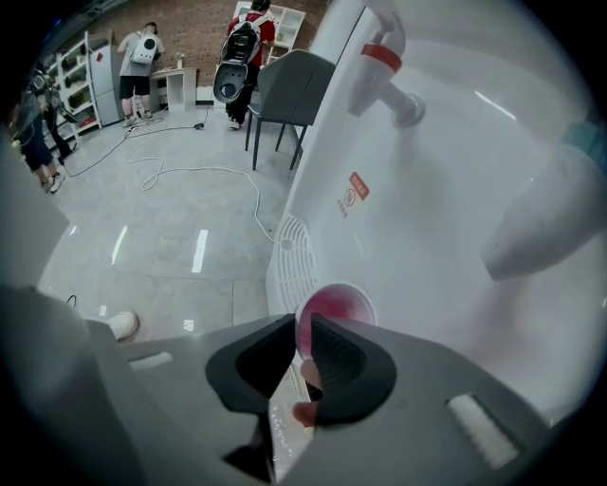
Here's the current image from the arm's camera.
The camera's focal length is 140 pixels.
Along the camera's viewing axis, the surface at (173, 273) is 19.6in out.
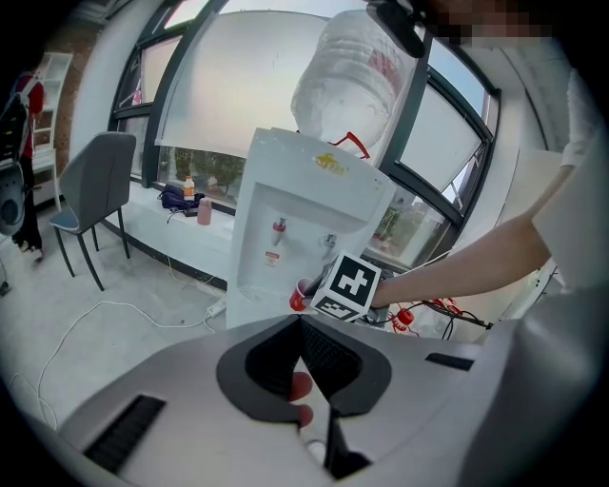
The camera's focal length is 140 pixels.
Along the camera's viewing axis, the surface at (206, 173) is 34.4in out.
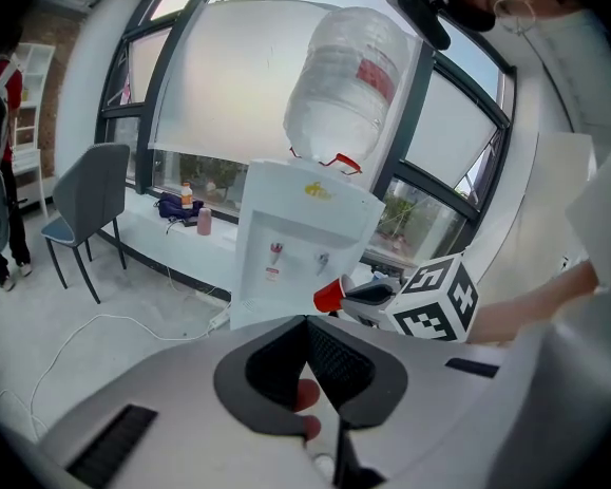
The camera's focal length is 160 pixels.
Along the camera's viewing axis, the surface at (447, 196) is 32.6in out.
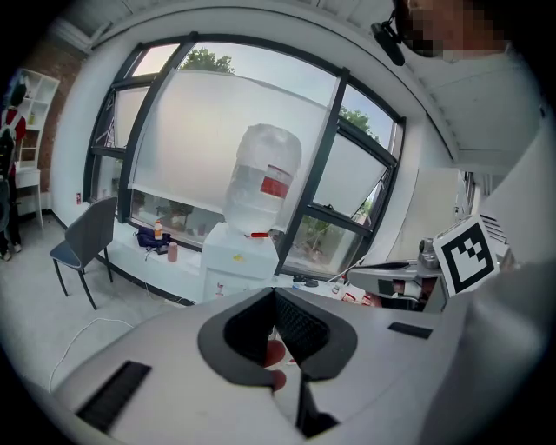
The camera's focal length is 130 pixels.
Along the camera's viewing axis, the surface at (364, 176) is 47.5in out.
